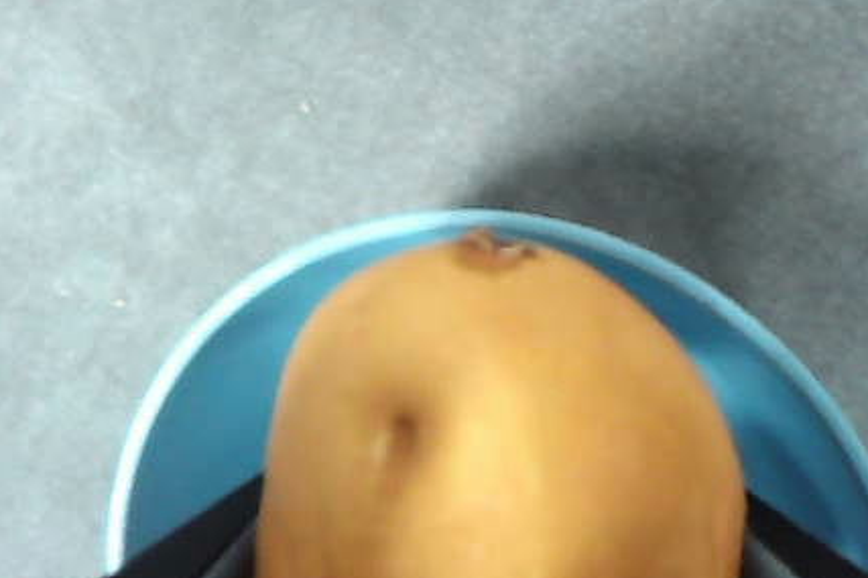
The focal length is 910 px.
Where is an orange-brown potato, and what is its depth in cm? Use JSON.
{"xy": [505, 503], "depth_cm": 7.9}
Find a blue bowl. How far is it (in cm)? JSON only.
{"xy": [196, 436], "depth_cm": 15.1}
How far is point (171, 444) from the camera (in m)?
0.147
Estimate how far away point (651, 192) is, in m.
0.172
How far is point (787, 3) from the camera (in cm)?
16.2
